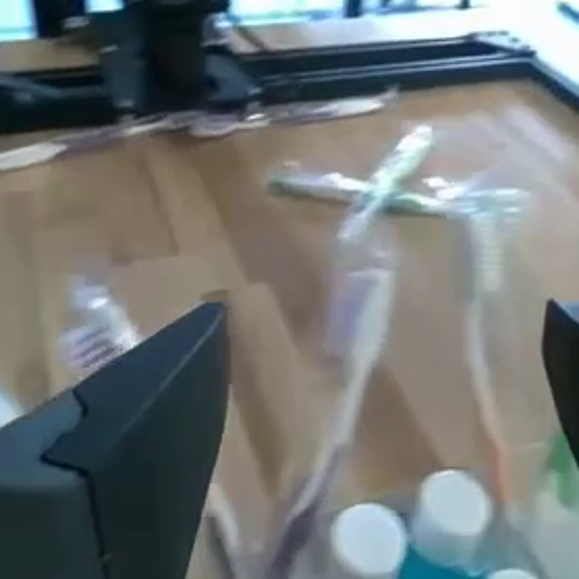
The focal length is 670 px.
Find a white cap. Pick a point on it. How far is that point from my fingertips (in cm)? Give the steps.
Where the fingertips would meet: at (401, 323), depth ≈ 10.9 cm
White cap: at (453, 511), depth ≈ 21.0 cm
Ahead = object depth − fingertip depth = 21.0 − 10.9 = 10.1 cm
Right of the fingertips ≈ 2.6 cm
Down from the fingertips ≈ 7.6 cm
Distance = √(ahead² + right² + down²) = √(10.1² + 2.6² + 7.6²) = 12.9 cm
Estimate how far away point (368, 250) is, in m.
0.46
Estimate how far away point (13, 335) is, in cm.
37.2
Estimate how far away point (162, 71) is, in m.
0.56
